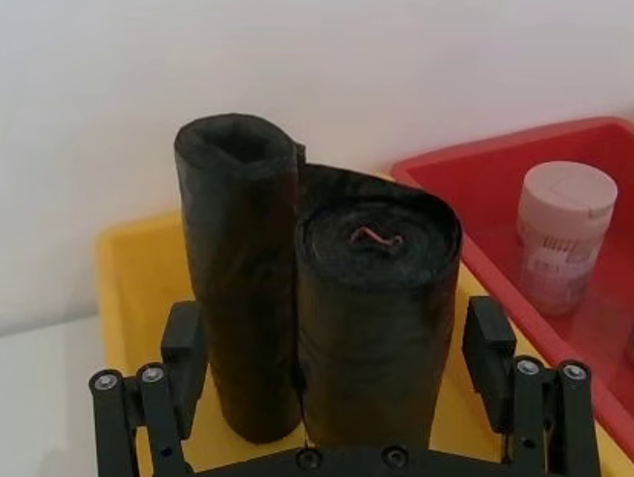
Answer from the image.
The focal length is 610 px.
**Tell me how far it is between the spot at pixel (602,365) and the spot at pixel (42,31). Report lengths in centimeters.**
Just about 34.5 centimeters.

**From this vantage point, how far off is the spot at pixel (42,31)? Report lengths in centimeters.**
Roughly 28.2 centimeters from the viewpoint.

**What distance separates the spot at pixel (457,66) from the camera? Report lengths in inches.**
I'd estimate 15.0 inches.

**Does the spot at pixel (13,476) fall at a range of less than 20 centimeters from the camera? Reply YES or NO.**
NO

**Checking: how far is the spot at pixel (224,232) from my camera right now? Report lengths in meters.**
Estimated at 0.234 meters.

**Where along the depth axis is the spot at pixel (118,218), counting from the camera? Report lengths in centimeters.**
Somewhere near 34.7 centimeters.

